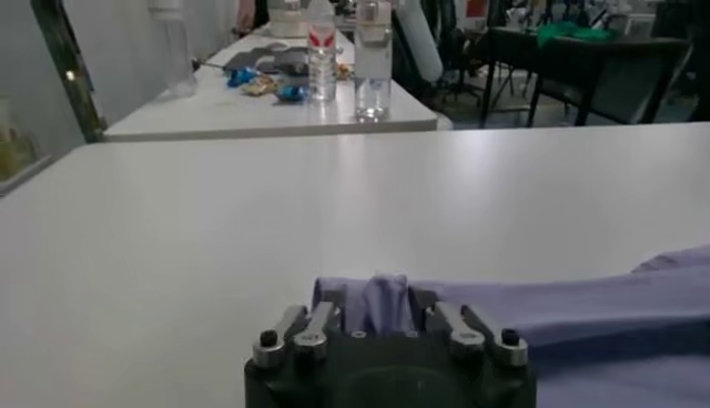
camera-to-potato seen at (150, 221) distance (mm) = Not in view
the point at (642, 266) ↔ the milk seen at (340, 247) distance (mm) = Milk not found
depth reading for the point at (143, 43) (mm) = 2315
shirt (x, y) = (578, 305)
